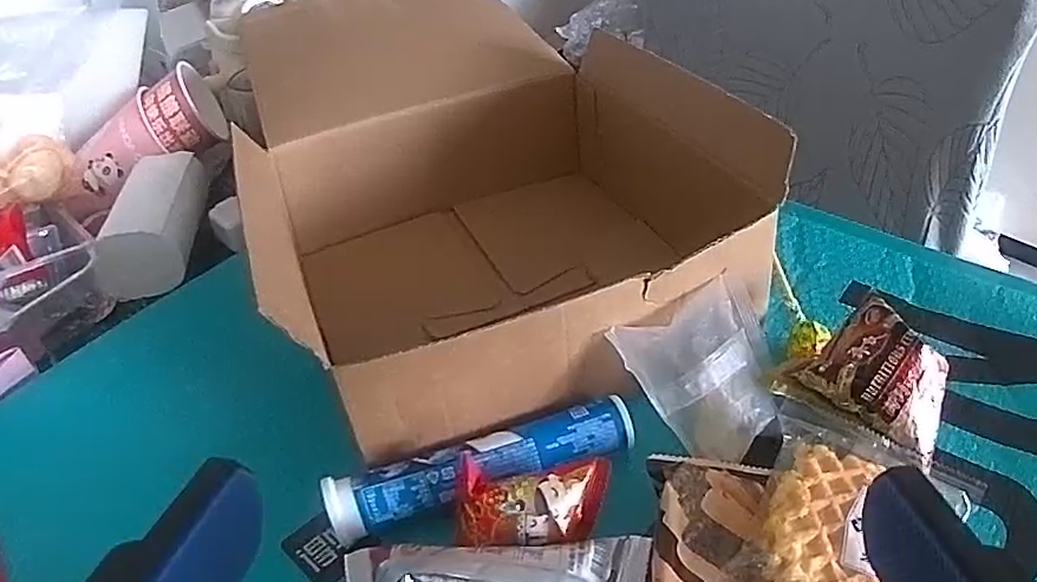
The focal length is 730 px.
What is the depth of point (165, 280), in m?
0.492
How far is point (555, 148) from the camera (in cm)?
55.5
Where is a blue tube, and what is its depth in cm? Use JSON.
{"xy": [416, 486], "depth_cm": 30.4}
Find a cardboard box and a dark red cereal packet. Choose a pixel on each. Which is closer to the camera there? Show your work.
Cardboard box: at (455, 209), depth ≈ 53.6 cm
Dark red cereal packet: at (534, 508), depth ≈ 28.2 cm
Comparison: 28.2 < 53.6
Closer to the camera: dark red cereal packet
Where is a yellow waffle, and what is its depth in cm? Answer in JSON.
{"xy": [809, 502], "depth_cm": 26.4}
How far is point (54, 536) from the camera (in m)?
0.303
